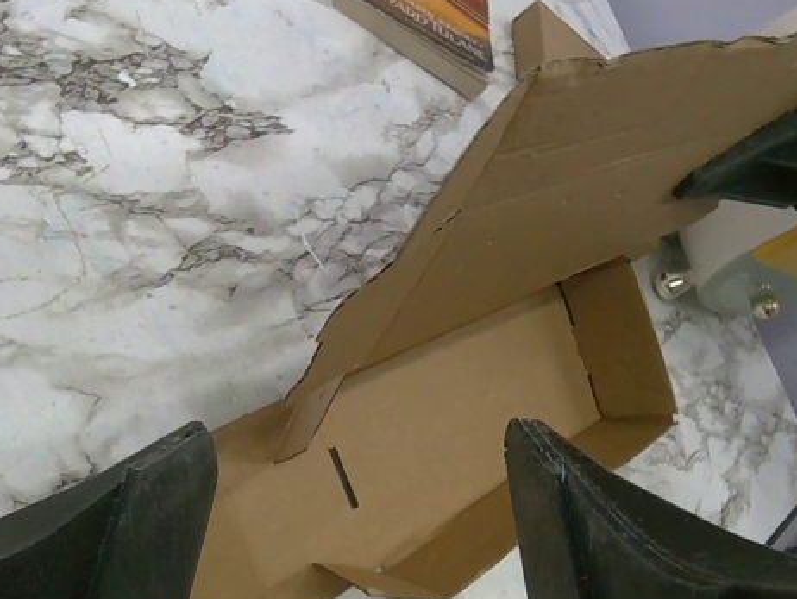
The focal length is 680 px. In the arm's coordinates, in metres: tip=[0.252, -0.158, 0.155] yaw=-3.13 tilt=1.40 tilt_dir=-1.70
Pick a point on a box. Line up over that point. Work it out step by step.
Box: pixel (364, 480)
Spot straight below the gripper: (127, 542)
Error right in the image ≈ 0.101 m
Error up in the image ≈ 0.039 m
Image right, in the arm's axes = (cos(yaw), sin(yaw)) = (cos(-3.13), sin(-3.13)) = (-1.000, -0.012)
Image up, in the arm's axes = (-sin(yaw), cos(yaw)) = (0.012, -1.000)
Move = error right × image right + error up × image up = 0.101 × (-1.000, -0.012) + 0.039 × (0.012, -1.000) = (-0.101, -0.040) m
Target = tip + move = (0.252, -0.158) + (-0.101, -0.040) = (0.151, -0.198) m
Distance to move = √((-0.101)² + (-0.040)²) = 0.109 m
Lined up before the move (within 0.02 m)? 0.109 ≥ 0.02, so no
